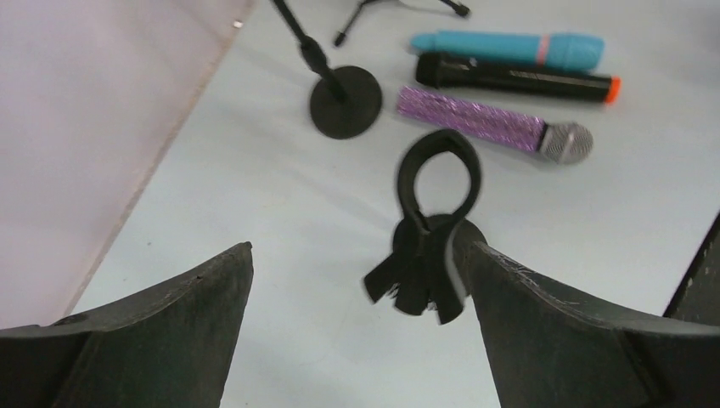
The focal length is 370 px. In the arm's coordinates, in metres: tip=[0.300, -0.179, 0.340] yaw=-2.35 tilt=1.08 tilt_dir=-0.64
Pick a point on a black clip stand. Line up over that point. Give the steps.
Black clip stand: at (421, 275)
Going straight down, the gripper lands at: (382, 256)
Offset right in the image ~ 0.020 m
Offset up in the image ~ -0.010 m
Image right, in the arm's axes = (cos(yaw), sin(yaw)) = (cos(-2.35), sin(-2.35)) = (-0.703, -0.711)
Image up, in the arm's axes = (-sin(yaw), cos(yaw)) = (0.711, -0.703)
Move = offset right * image right + offset up * image up = 0.020 * (-0.703, -0.711) + (-0.010) * (0.711, -0.703) = (-0.021, -0.007) m
Target = tip + move = (0.300, -0.179) + (-0.021, -0.007) = (0.279, -0.186) m
Distance to move = sqrt((-0.021)**2 + (-0.007)**2) = 0.022 m
Lined up to begin with (within 0.02 m)? 0.022 >= 0.02, so no
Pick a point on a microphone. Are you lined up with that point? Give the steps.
Microphone: at (561, 140)
Going straight down, the gripper lands at: (382, 256)
Offset right in the image ~ 0.158 m
Offset up in the image ~ 0.139 m
Image right, in the arm's axes = (cos(yaw), sin(yaw)) = (cos(-2.35), sin(-2.35)) = (-0.703, -0.711)
Image up, in the arm's axes = (-sin(yaw), cos(yaw)) = (0.711, -0.703)
Move = offset right * image right + offset up * image up = 0.158 * (-0.703, -0.711) + 0.139 * (0.711, -0.703) = (-0.012, -0.210) m
Target = tip + move = (0.300, -0.179) + (-0.012, -0.210) = (0.288, -0.389) m
Distance to move = sqrt((-0.012)**2 + (-0.210)**2) = 0.210 m
Lined up (within 0.02 m)? 0.210 >= 0.02, so no
